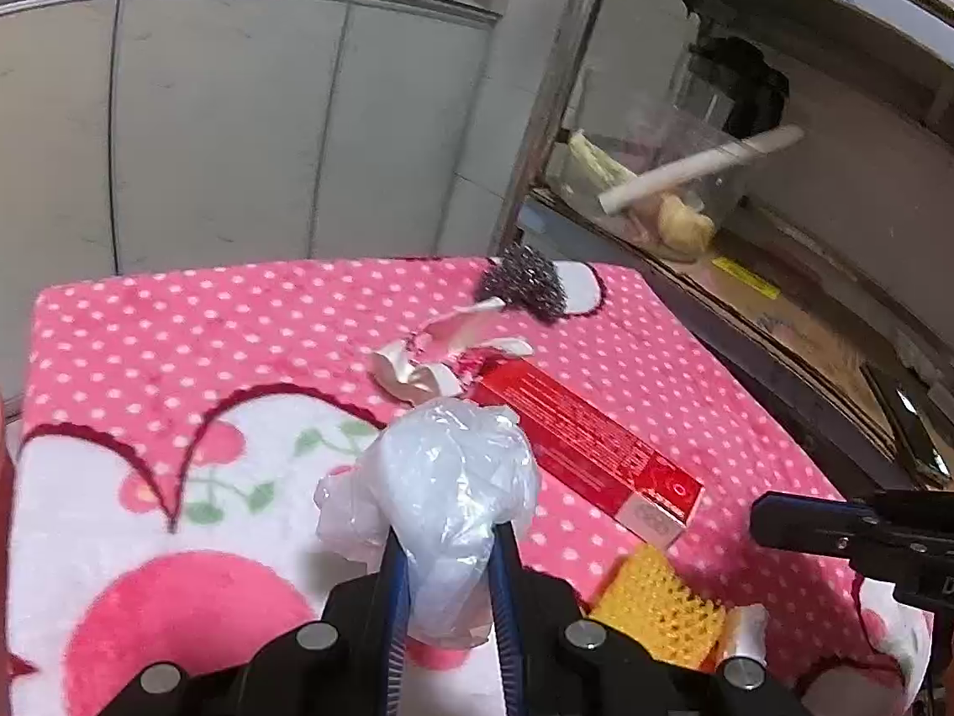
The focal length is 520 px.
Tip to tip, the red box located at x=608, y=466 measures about five inches.
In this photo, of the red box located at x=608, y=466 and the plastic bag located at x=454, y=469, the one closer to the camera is the plastic bag.
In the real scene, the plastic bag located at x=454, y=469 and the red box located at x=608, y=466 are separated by six inches, point to point.
